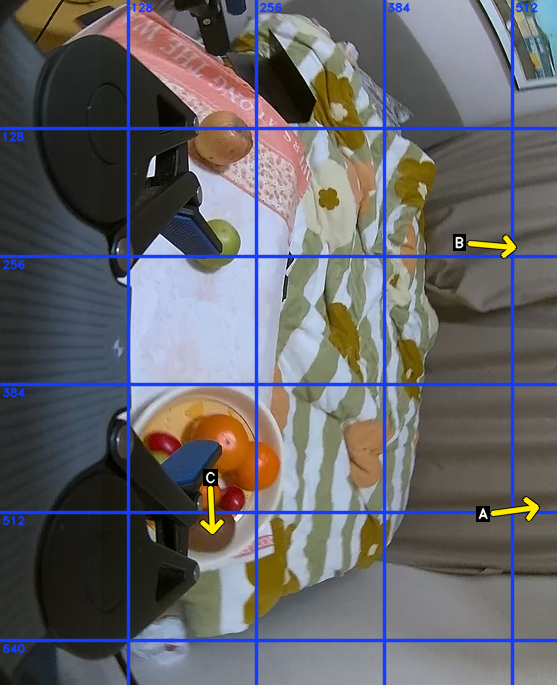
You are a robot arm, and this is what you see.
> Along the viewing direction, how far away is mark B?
107.5 centimetres
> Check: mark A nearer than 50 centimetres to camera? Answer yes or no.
no
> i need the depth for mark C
27.1 centimetres
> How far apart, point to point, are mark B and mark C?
142.5 centimetres
